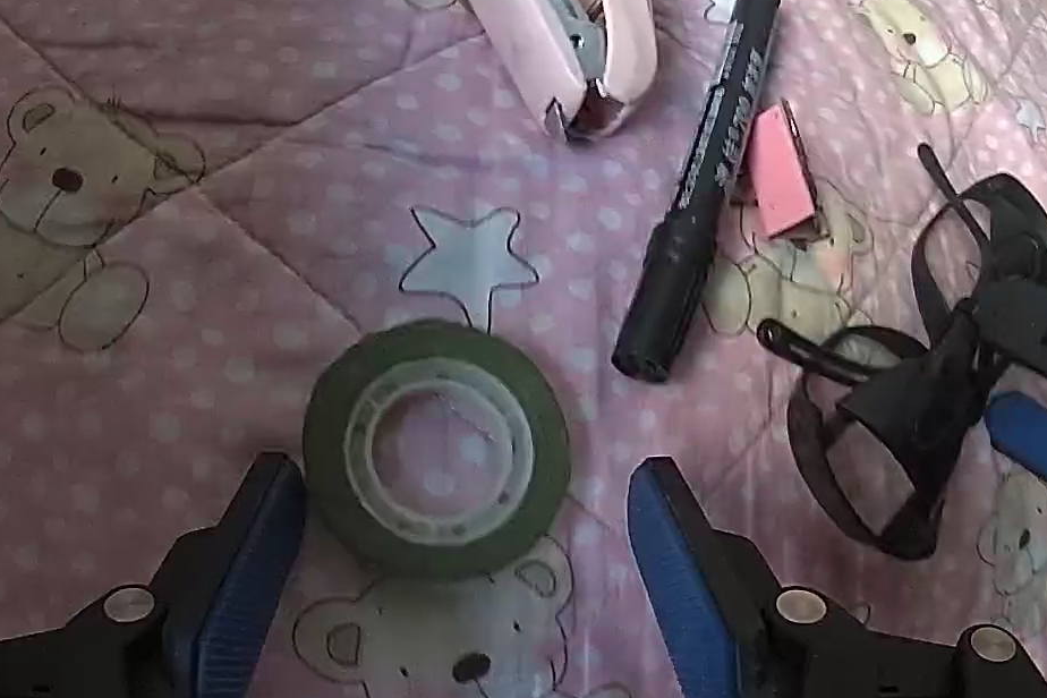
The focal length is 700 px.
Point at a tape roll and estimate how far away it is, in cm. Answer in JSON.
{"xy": [474, 372], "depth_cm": 12.9}
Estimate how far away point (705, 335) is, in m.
0.15
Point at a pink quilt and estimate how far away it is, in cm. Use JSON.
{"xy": [203, 126], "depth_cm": 14.1}
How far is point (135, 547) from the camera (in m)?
0.11
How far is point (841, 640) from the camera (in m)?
0.07
